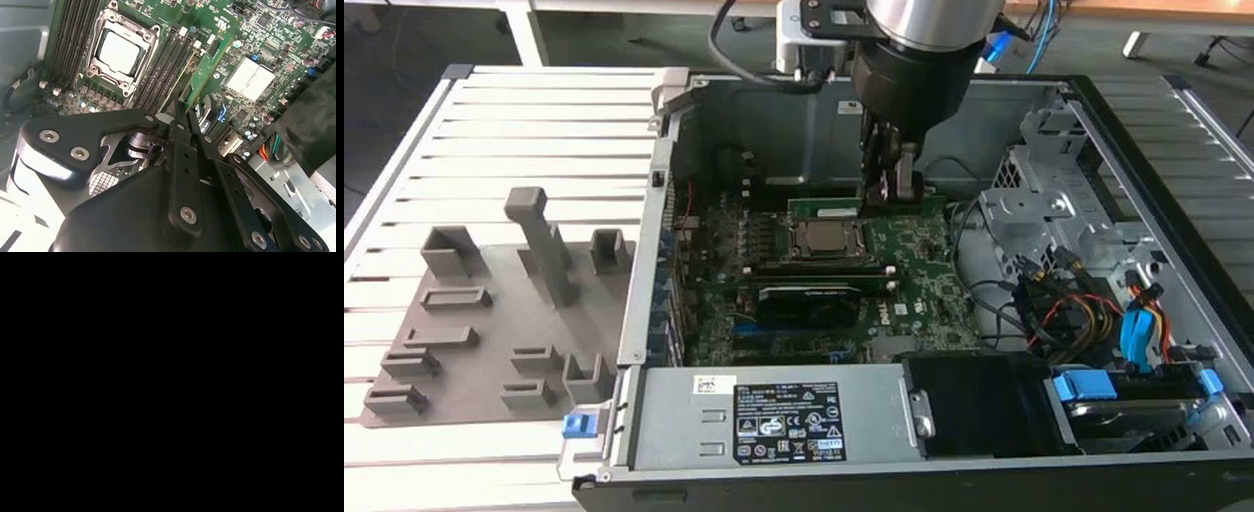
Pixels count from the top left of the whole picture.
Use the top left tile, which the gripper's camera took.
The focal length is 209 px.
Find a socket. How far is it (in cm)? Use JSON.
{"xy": [119, 51], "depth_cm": 25.9}
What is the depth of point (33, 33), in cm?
24.3
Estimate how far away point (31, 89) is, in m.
0.289
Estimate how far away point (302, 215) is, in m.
0.199
